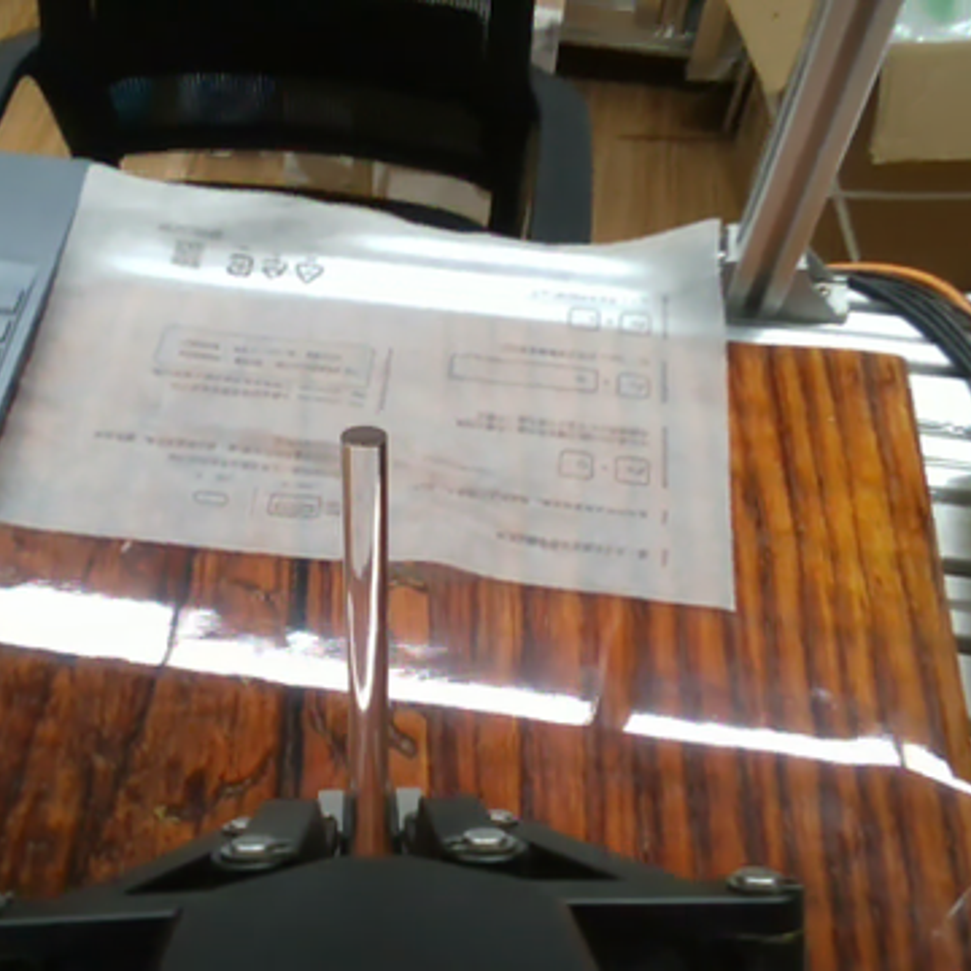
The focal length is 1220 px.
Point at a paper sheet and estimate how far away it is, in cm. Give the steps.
Position in the image: (265, 322)
Opposite edges: (40, 337), (725, 417)
Apparent span = √((725 − 40)² + (417 − 337)²) = 690 px
Physical span ≈ 34.0 cm
Depth = focal length × physical span / apparent span = 1220 × 34.0 / 690 = 60.1 cm
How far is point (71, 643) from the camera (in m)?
0.51
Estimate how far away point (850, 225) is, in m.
1.65
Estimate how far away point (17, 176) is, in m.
0.66
